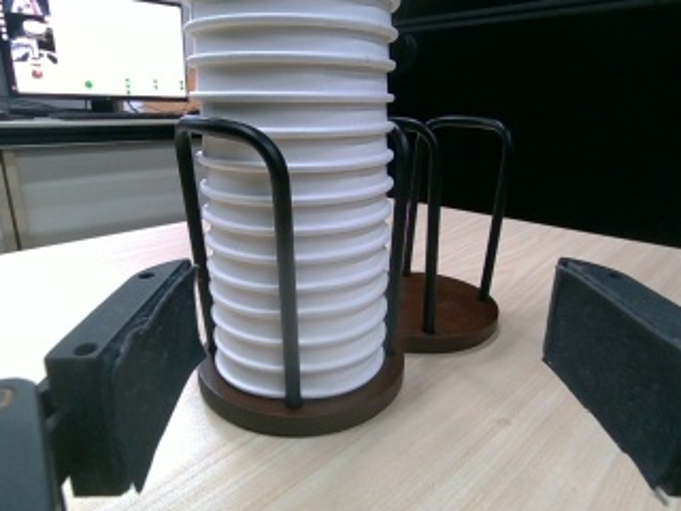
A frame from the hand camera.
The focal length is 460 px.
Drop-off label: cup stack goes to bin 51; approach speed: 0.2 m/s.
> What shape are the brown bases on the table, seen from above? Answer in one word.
Round
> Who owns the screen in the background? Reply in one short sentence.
I can't tell from the photo who owns the screen.
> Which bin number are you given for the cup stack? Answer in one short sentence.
The cup stack goes to bin 51.
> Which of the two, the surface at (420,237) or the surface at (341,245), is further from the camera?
The surface at (420,237).
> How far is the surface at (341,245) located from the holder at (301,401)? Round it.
That's roughly 7 cm.
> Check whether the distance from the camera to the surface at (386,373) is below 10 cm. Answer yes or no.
No.
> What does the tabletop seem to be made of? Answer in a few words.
Light-coloured wood or wood laminate
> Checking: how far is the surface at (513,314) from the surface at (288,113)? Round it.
I'd say 23 cm.
